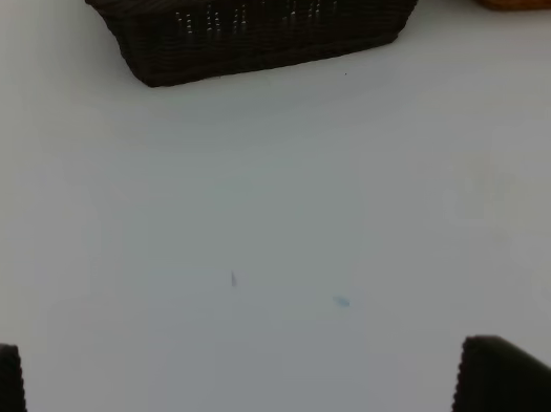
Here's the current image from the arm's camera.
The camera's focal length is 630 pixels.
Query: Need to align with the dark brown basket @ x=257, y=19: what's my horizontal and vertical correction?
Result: You'd go 0.027 m to the right and 0.015 m up.
